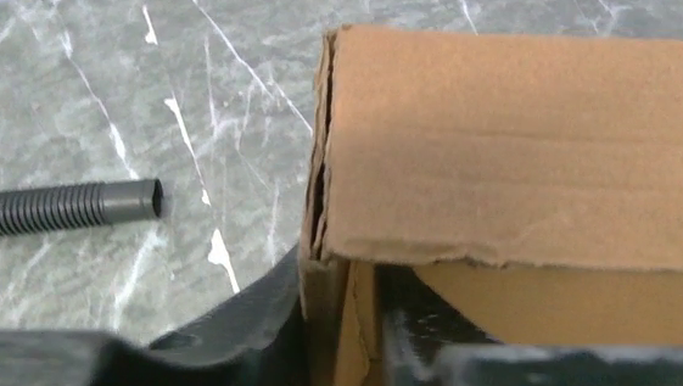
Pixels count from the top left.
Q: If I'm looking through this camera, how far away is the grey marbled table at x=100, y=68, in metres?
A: 0.374 m
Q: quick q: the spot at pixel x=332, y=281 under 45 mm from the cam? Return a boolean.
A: false
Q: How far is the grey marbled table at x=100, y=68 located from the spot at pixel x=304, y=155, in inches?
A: 6.6 in
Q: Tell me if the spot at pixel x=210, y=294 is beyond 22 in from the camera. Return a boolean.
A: false
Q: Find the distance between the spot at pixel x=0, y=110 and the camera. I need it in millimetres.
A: 353 mm
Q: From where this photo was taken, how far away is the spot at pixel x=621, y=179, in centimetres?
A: 9.2 cm
